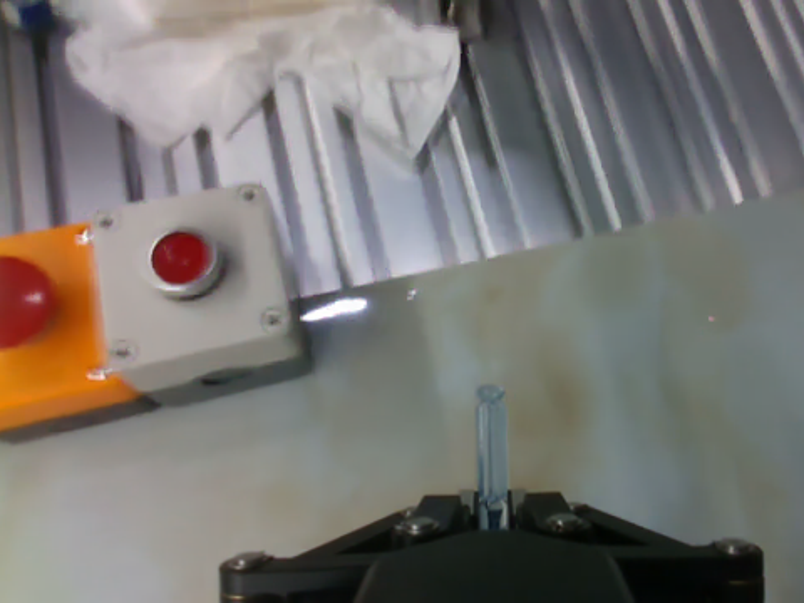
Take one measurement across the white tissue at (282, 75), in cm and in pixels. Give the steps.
Physical span ≈ 21.5 cm
Endpoints: (70, 66), (454, 84)
Span in the image = √((454 - 70)² + (84 - 66)²) = 384 px
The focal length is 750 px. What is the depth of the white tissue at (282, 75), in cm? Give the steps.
Depth = focal length · physical span / span in the image = 750 · 21.5 / 384 = 42.0 cm
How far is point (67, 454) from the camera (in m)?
0.36
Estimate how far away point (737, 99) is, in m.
0.48
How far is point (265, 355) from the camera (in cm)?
33.9
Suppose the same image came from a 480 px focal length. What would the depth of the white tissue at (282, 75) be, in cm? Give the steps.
Depth = focal length · physical span / span in the image = 480 · 21.5 / 384 = 26.9 cm
